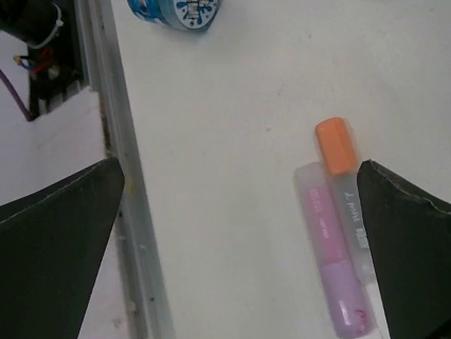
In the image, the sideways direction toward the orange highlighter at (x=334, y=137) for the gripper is right.
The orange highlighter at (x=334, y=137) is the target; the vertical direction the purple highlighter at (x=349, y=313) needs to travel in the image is up.
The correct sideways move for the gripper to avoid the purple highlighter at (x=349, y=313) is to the left.
